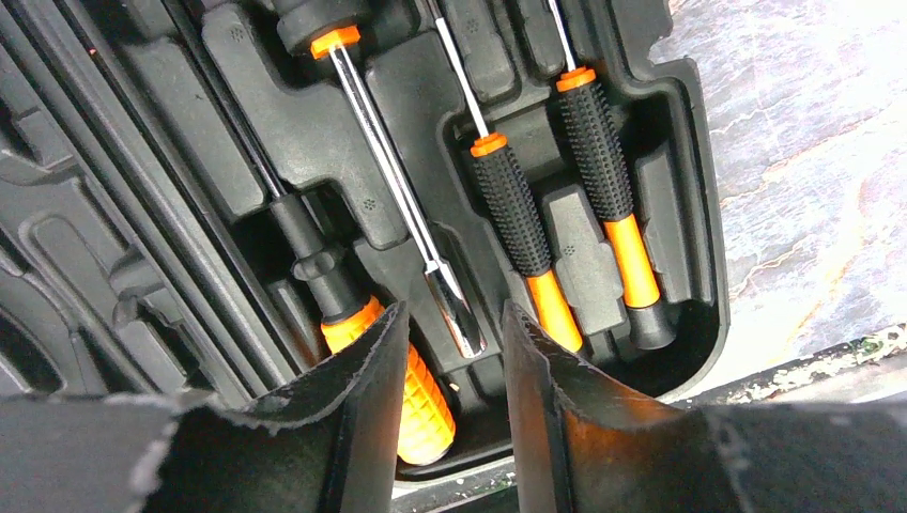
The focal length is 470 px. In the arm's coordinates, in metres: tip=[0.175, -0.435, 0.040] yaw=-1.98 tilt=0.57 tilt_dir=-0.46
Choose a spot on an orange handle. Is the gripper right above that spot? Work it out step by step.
Orange handle: at (426, 401)
Where the gripper would land: (454, 308)
Gap right in the image ~ -0.010 m
Gap up in the image ~ -0.036 m
Image right, in the arm's axes = (cos(yaw), sin(yaw)) = (cos(-1.98), sin(-1.98)) = (-0.398, -0.917)
Image up, in the arm's axes = (-sin(yaw), cos(yaw)) = (0.917, -0.398)
Move = gap right * image right + gap up * image up = -0.010 * (-0.398, -0.917) + (-0.036) * (0.917, -0.398) = (-0.029, 0.023) m
Goal = tip + move = (0.175, -0.435) + (-0.029, 0.023) = (0.146, -0.412) m
Distance to move = sqrt((-0.029)**2 + 0.023**2) = 0.037 m
Lined up (within 0.02 m)? 0.037 >= 0.02, so no
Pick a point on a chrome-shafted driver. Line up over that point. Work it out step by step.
Chrome-shafted driver: at (399, 187)
Where the gripper would land: (454, 308)
Gap right in the image ~ -0.017 m
Gap up in the image ~ 0.041 m
Image right, in the arm's axes = (cos(yaw), sin(yaw)) = (cos(-1.98), sin(-1.98)) = (-0.398, -0.917)
Image up, in the arm's axes = (-sin(yaw), cos(yaw)) = (0.917, -0.398)
Move = gap right * image right + gap up * image up = -0.017 * (-0.398, -0.917) + 0.041 * (0.917, -0.398) = (0.044, -0.001) m
Goal = tip + move = (0.175, -0.435) + (0.044, -0.001) = (0.219, -0.436) m
Distance to move = sqrt(0.044**2 + (-0.001)**2) = 0.044 m
Lined up before moving (within 0.02 m)? 0.044 >= 0.02, so no
